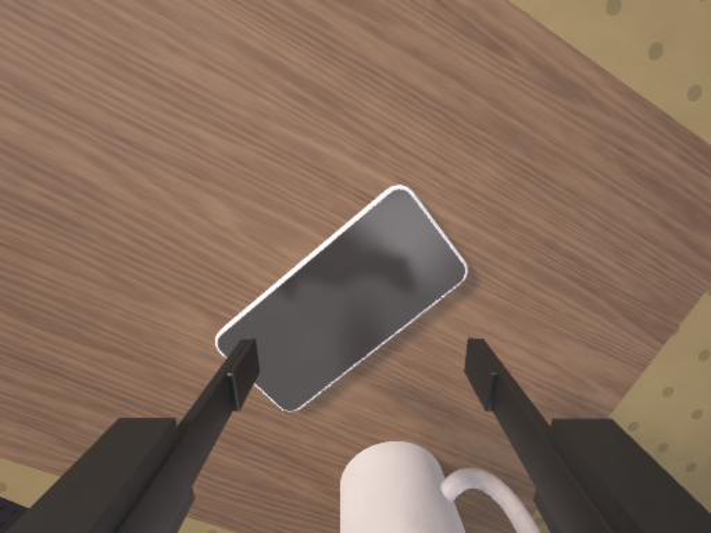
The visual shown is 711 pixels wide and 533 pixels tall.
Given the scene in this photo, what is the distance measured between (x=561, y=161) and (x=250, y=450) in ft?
0.854

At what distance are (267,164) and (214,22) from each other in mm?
67

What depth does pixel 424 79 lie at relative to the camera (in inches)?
5.88

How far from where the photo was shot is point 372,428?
194 millimetres

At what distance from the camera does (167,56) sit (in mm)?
141

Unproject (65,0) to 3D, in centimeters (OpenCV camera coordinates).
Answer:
(-13.3, -12.2, 13.3)

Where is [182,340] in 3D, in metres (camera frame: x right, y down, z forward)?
(-0.103, 0.044, 0.173)

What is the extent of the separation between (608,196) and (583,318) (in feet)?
0.249

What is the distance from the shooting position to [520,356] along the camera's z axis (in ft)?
0.617

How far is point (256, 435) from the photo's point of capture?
19.0 cm

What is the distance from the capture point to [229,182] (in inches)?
6.09

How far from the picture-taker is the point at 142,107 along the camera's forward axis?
0.145 m

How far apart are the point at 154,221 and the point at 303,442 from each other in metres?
0.164

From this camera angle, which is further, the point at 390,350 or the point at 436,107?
the point at 390,350

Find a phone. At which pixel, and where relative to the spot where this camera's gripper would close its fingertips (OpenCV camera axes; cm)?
[346,299], offset (-0.7, -1.8, 4.6)

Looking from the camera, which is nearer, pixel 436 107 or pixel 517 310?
pixel 436 107

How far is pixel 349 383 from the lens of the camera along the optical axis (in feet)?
0.608
